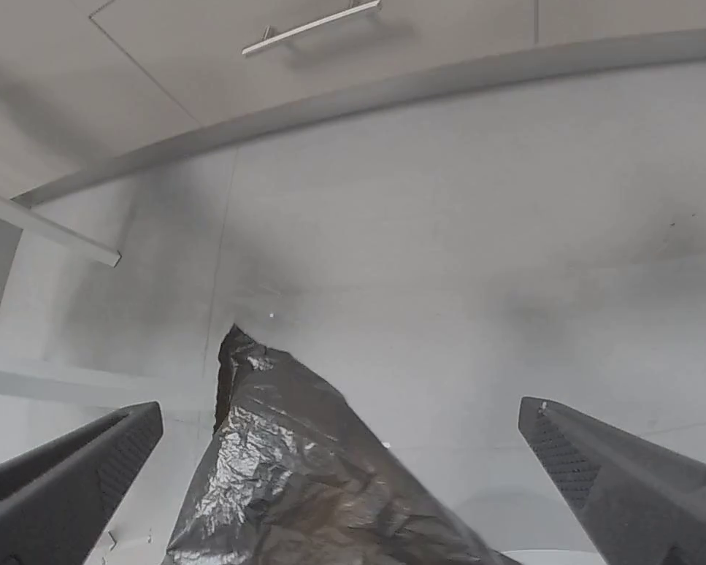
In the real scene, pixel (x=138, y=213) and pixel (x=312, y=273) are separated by 42.0 centimeters, point to point.
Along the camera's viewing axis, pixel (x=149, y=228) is 63.9 centimeters out.
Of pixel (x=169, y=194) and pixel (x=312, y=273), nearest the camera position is pixel (x=312, y=273).
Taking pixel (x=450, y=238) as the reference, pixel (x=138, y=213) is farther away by 22.2 centimeters.
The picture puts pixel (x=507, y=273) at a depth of 40.9 centimeters.
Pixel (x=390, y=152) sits 50.5 centimeters from the camera.
